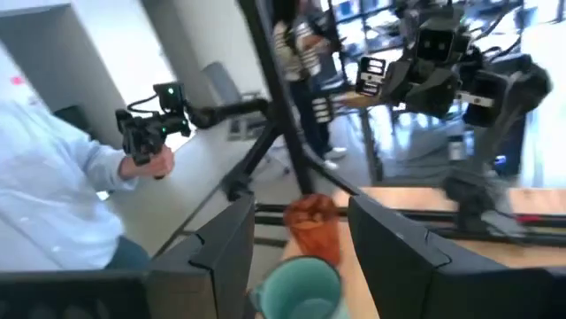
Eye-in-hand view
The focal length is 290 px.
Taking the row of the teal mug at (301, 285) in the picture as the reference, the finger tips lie above it.
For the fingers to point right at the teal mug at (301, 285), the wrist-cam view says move down.
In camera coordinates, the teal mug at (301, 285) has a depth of 42 cm.
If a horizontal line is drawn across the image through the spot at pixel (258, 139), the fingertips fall below it.
